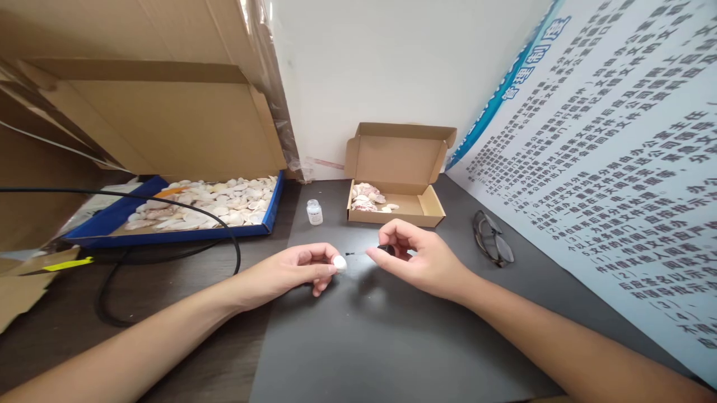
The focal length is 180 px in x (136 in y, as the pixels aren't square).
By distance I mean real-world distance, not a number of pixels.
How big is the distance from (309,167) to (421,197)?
27.4 cm

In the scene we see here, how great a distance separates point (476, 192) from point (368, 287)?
369mm

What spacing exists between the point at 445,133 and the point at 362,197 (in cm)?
21.3

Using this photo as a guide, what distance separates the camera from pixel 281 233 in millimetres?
314

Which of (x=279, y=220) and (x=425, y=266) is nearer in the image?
(x=425, y=266)

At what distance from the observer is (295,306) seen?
0.702 feet

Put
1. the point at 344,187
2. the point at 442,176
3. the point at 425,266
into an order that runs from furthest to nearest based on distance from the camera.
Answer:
the point at 442,176, the point at 344,187, the point at 425,266

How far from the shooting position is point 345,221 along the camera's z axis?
0.34 metres

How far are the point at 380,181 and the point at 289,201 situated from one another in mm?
209

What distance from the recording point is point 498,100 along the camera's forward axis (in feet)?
1.14

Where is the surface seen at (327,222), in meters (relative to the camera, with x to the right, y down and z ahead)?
(-0.049, 0.058, 0.340)

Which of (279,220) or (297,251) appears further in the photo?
(279,220)

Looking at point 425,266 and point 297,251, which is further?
point 297,251

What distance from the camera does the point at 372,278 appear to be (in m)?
0.25

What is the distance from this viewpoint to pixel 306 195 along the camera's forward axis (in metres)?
0.40

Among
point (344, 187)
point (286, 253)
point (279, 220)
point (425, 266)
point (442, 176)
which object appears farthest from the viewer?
point (442, 176)

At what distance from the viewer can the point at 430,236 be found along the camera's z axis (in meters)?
0.18

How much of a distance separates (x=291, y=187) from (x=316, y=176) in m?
0.07

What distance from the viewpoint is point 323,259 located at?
24.2cm

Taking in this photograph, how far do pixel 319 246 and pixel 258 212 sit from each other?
170 mm

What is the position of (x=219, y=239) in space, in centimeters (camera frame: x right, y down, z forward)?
(-22.1, 8.7, 29.0)

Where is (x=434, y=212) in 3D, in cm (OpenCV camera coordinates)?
(16.6, 3.5, 36.1)

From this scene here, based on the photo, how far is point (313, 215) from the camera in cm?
30.1
